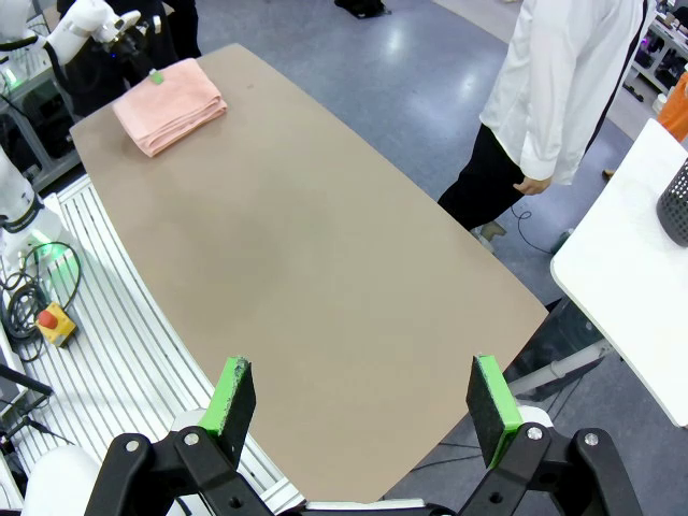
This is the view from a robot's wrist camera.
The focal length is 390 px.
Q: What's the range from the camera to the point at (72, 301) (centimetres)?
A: 79.2
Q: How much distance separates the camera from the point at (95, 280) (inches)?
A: 32.5
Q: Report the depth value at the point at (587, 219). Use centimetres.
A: 88.4
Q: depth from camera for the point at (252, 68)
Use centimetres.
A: 101.7
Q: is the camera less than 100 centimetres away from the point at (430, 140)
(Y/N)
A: N
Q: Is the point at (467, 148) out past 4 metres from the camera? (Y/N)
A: N
